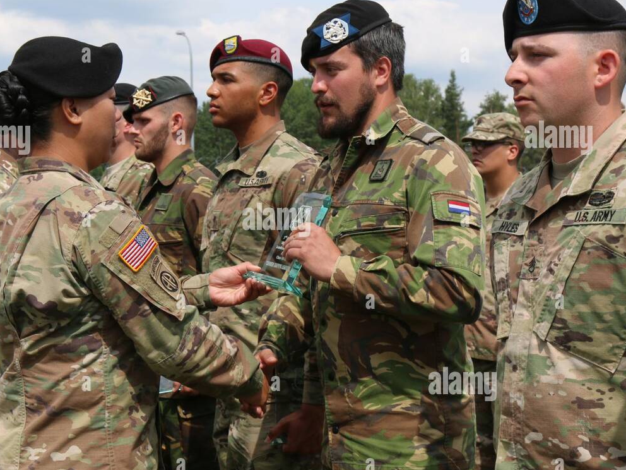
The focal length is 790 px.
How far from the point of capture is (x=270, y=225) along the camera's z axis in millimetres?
4831

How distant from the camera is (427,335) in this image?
131 inches

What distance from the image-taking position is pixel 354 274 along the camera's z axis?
126 inches

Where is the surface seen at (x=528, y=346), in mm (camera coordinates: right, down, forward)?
(760, 394, 2821)

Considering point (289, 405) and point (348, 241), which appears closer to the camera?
point (348, 241)

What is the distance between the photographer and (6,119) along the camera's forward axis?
3.00 metres

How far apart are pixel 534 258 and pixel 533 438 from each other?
0.65 metres

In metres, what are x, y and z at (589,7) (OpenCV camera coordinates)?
(0.98, -0.81, 2.88)

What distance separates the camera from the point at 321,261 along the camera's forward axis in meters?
3.25

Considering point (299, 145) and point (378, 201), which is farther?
point (299, 145)

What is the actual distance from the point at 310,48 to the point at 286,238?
0.94 metres

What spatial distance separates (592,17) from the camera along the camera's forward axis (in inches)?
112

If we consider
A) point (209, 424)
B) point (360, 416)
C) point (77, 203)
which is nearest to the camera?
point (77, 203)

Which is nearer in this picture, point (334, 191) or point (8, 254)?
point (8, 254)

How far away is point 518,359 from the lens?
2854 millimetres

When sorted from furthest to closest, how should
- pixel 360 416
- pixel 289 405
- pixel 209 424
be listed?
pixel 209 424
pixel 289 405
pixel 360 416

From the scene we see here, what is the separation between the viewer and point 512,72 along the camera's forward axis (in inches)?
118

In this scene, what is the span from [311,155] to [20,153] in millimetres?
2340

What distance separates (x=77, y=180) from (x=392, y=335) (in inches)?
55.5

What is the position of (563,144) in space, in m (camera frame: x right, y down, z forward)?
(0.93, -0.34, 3.00)

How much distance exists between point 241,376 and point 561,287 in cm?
127

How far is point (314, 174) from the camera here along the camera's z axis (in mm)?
4023

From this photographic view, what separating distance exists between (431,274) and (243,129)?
2683 millimetres
